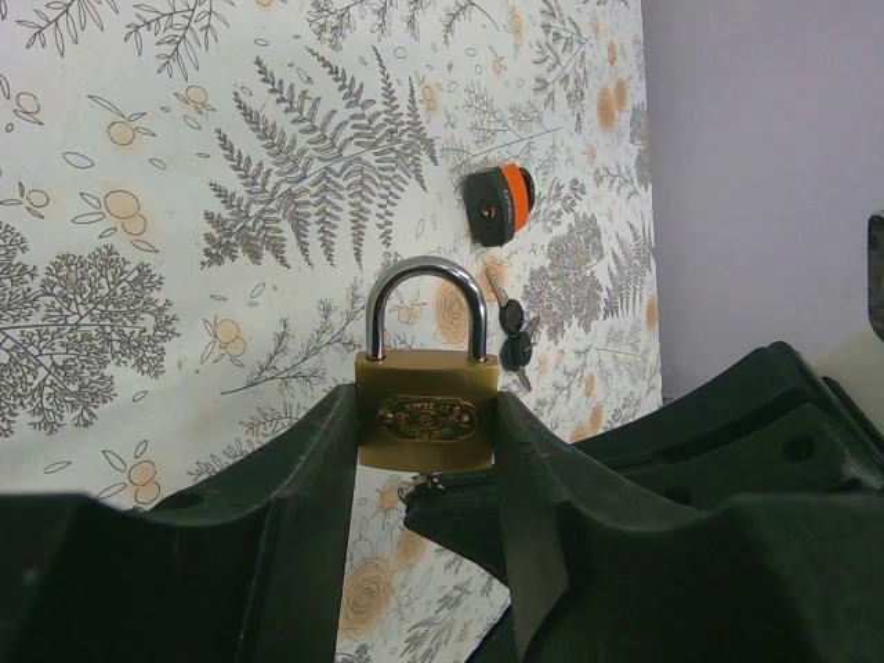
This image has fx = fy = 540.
<question>xyz of the key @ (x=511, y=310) relative to the camera, in mm, axes x right, y down, z forward.</question>
<answer>(55, -18, 374)</answer>
